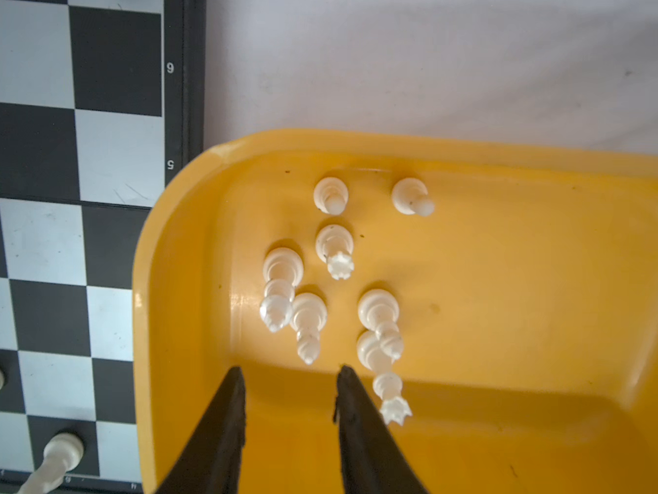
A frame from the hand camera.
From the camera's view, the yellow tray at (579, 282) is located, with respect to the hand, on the right.
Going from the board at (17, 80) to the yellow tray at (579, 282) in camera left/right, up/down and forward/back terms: 24.9 centimetres to the right, 8.2 centimetres down and 3.1 centimetres forward.
